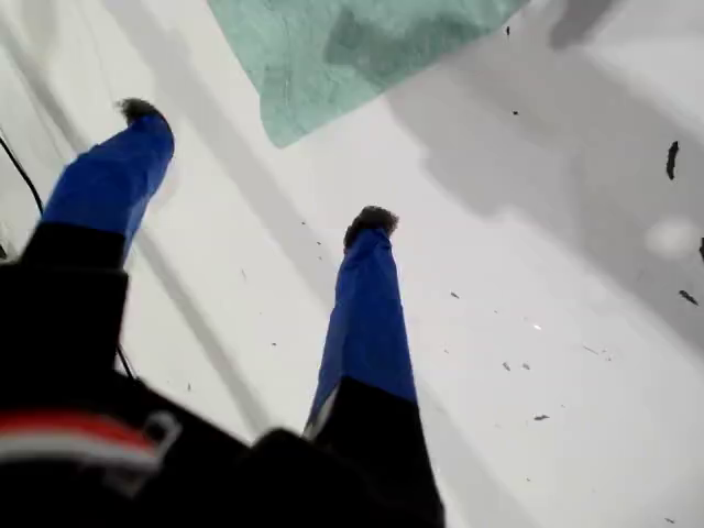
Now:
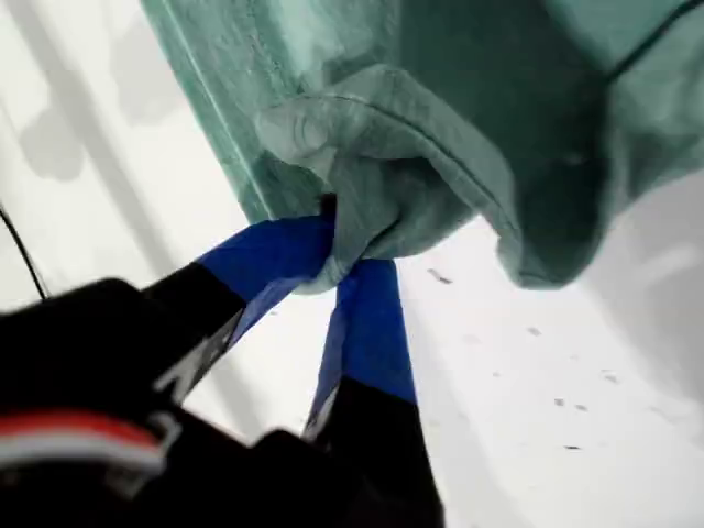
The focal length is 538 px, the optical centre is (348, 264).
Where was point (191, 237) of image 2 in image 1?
[211, 284]
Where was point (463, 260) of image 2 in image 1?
[404, 239]
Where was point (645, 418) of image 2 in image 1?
[637, 390]
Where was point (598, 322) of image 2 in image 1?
[542, 276]
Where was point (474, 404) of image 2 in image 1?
[470, 411]
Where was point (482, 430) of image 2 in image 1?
[488, 446]
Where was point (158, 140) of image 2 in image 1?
[172, 198]
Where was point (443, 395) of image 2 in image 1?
[440, 407]
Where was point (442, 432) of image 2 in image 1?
[454, 457]
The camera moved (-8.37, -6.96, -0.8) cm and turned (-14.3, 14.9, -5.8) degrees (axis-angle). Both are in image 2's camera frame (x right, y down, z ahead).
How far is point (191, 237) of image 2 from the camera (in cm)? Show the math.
Same point in image 1: (211, 284)
Lens distortion: small
With the camera's turn undone = (211, 284) rotated by (14.3, -14.9, 5.8) degrees = (46, 118)
Parallax in x = 46 - 191 = -145 px
Pixels from centre = 46 - 348 = -302 px
Depth = (focal length · move right - pixels from centre · move ahead) / parallax = (538 · (-8.37) - (-302) · (-0.8)) / (-145) = (-4503.06 - 241.6) / (-145) = -4744.66 / (-145) = 32.7 cm
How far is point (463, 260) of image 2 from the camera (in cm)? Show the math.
Same point in image 1: (404, 239)
Lens distortion: small
With the camera's turn undone = (404, 239) rotated by (14.3, -14.9, 5.8) degrees = (272, 98)
Parallax in x = 272 - 463 = -191 px
Pixels from centre = 272 - 348 = -76 px
Depth = (focal length · move right - pixels from centre · move ahead) / parallax = (538 · (-8.37) - (-76) · (-0.8)) / (-191) = (-4503.06 - 60.8) / (-191) = -4563.86 / (-191) = 23.9 cm
